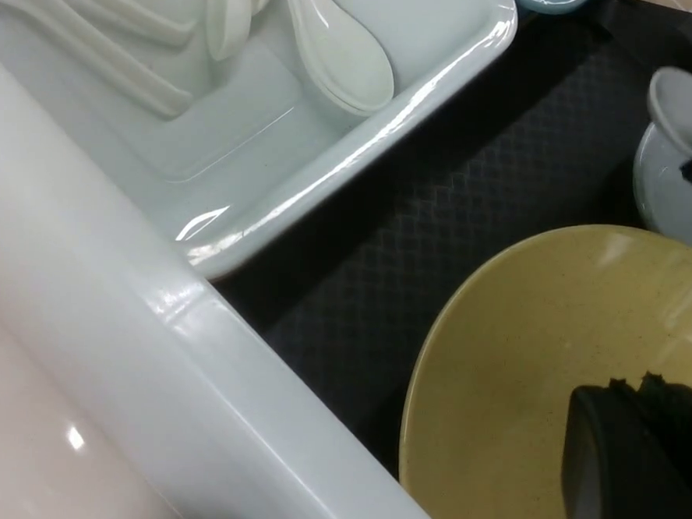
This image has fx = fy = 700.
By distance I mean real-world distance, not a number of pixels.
Query: Find the distance between point (32, 248) and point (283, 368).
Result: about 0.084 meters
Query: How far is point (154, 107) from me, looking through this camera?
Result: about 0.361 meters
Query: At what distance from the camera does point (189, 118) appear?
Result: about 0.372 meters
